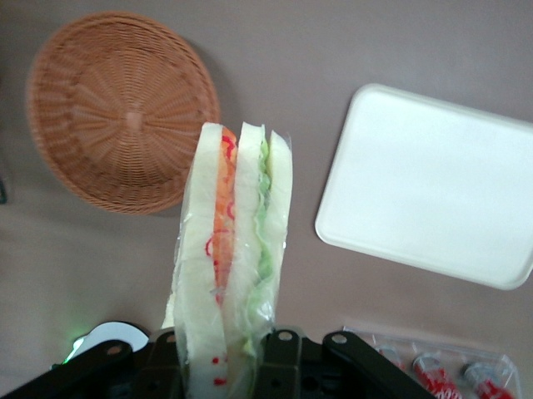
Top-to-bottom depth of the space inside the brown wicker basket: 44 millimeters
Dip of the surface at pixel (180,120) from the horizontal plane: 1 deg
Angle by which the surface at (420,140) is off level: 1 deg
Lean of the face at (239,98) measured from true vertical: 90 deg
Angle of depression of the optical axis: 75 deg
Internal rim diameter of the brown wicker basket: 267 millimeters
